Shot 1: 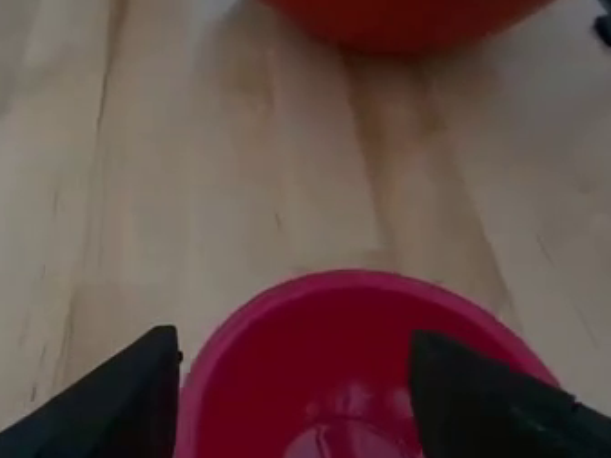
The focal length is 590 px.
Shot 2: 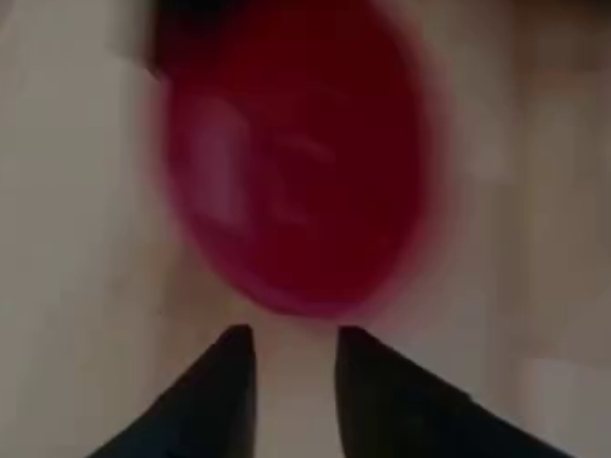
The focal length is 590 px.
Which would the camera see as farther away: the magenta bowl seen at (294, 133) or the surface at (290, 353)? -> The surface at (290, 353) lies farther out.
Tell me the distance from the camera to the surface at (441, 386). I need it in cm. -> Roughly 8.2 cm.
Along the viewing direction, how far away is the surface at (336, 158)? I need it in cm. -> About 18.2 cm from the camera.
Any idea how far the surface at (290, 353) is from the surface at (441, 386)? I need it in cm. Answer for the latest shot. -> They're about 13.9 cm apart.
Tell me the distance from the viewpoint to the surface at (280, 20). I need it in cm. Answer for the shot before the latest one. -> Roughly 37.9 cm from the viewpoint.
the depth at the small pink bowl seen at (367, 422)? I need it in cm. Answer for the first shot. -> 21.6 cm, roughly.
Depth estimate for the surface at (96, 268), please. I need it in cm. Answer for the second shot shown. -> It's 22.1 cm away.
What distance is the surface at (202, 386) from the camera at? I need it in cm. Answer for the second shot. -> About 7.7 cm.
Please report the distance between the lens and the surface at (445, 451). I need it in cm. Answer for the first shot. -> The depth is 9.2 cm.
